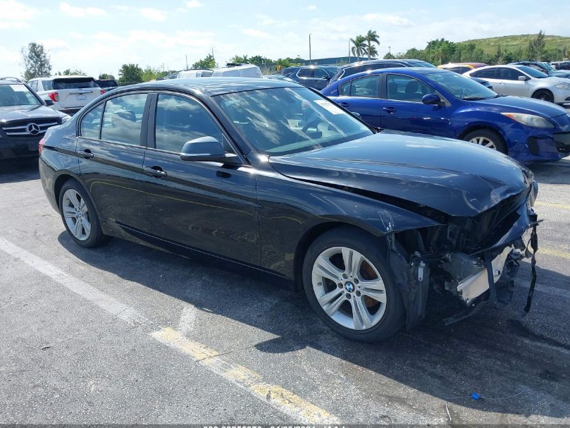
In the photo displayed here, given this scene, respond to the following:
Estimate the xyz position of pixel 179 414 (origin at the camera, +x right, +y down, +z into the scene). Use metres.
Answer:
(-0.57, 1.08, 2.73)

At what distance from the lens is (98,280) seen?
463 cm

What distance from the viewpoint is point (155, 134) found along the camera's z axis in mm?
4297

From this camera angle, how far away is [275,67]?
1794 inches

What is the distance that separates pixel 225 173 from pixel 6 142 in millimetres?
7332

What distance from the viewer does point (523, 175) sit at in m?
3.54

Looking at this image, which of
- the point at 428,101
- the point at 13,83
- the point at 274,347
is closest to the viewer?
the point at 274,347

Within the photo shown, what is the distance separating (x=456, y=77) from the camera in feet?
27.8

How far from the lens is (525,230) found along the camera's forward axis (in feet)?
10.5

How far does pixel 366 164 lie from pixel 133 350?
78.6 inches

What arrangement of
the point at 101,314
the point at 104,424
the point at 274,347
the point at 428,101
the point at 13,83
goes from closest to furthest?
the point at 104,424, the point at 274,347, the point at 101,314, the point at 428,101, the point at 13,83

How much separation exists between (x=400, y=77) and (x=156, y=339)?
6405 mm

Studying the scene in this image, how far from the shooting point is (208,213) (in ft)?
12.7

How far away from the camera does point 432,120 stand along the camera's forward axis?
309 inches

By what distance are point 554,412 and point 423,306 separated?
0.83m

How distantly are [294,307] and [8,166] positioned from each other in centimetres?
934

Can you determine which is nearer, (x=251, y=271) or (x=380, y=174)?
(x=380, y=174)

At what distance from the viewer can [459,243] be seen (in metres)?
3.03

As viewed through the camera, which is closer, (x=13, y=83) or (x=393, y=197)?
(x=393, y=197)

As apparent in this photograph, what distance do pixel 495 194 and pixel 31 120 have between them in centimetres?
899

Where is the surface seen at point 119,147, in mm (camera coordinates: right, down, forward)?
(-1505, -609, 4589)

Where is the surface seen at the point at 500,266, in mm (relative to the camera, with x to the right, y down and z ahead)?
(1327, 321, 3116)
